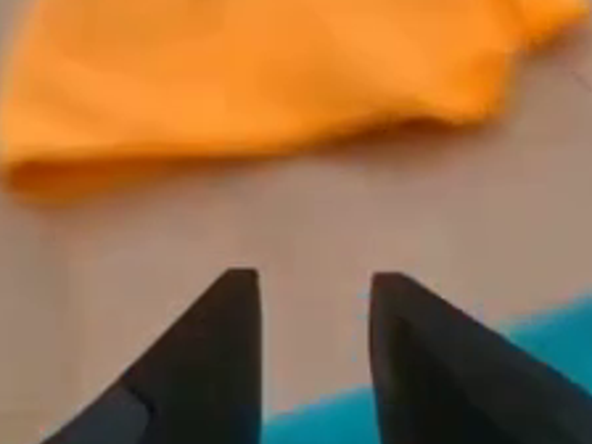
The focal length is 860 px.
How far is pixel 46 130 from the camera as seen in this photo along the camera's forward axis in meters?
0.257

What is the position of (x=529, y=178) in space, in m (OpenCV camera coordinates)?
(0.065, -0.013, 0.244)

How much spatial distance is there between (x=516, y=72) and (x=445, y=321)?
19.0 cm

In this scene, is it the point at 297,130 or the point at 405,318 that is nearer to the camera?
the point at 405,318

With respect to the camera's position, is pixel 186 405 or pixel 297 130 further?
pixel 297 130

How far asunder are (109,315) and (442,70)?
120 mm

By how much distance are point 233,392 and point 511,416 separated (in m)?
0.025

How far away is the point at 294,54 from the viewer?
0.263 m

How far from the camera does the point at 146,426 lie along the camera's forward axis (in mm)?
66

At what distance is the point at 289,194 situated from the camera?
0.248 m

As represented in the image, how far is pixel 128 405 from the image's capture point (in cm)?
7.0

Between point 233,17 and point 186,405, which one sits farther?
point 233,17

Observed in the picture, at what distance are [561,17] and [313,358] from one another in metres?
0.136

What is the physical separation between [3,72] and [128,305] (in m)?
0.093

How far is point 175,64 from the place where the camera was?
268 mm

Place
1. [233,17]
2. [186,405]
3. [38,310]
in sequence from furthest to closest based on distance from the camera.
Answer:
[233,17]
[38,310]
[186,405]

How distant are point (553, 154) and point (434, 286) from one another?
0.055 m

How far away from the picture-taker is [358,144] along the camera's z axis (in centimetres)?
25.6

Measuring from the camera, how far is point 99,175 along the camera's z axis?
10.15 inches

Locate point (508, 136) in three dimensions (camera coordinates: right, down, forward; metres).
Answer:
(0.062, -0.025, 0.253)

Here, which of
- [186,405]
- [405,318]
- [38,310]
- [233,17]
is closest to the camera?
[186,405]

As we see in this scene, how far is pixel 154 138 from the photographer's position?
253 mm

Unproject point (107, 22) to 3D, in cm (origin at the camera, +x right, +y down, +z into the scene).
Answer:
(-6.2, -6.6, 27.7)
